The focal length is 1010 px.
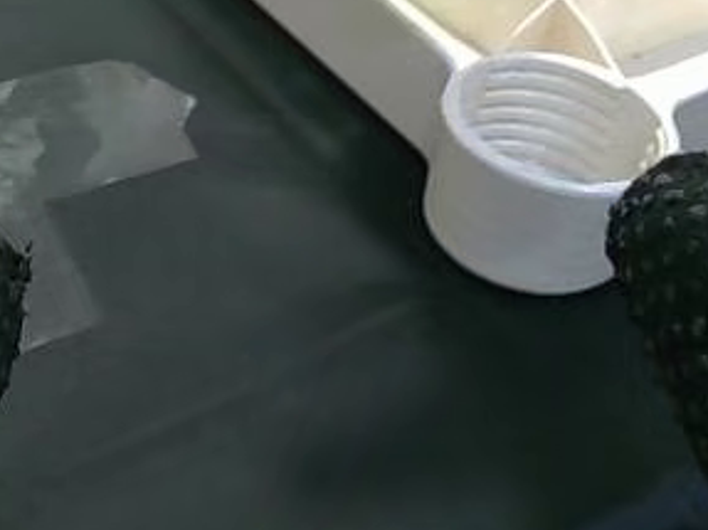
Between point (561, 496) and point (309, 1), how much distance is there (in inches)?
6.67

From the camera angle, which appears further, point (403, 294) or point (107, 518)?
point (403, 294)

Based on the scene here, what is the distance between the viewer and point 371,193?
0.911ft

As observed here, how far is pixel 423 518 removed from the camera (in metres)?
0.206

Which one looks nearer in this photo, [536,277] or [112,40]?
[536,277]

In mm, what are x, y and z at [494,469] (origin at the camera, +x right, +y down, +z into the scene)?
(28, 42, 217)

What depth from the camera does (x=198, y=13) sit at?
333 mm

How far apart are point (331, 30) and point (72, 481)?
162mm

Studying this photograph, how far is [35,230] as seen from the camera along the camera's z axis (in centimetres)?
25.2

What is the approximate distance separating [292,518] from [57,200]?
0.110m

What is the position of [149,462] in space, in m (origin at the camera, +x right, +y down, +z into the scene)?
(-0.042, 0.040, 0.206)

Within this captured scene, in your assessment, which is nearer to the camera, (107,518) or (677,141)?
(107,518)

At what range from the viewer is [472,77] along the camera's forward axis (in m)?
0.242

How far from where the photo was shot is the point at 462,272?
0.258m

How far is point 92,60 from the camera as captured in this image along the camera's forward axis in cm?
30.6

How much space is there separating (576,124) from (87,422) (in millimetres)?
132

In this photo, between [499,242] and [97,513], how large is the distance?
0.107 metres

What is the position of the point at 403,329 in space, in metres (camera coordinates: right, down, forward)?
(0.011, 0.015, 0.242)

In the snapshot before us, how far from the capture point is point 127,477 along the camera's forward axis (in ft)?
0.667

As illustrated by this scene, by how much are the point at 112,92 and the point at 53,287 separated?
7.9 centimetres

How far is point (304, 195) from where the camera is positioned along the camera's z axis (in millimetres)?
275
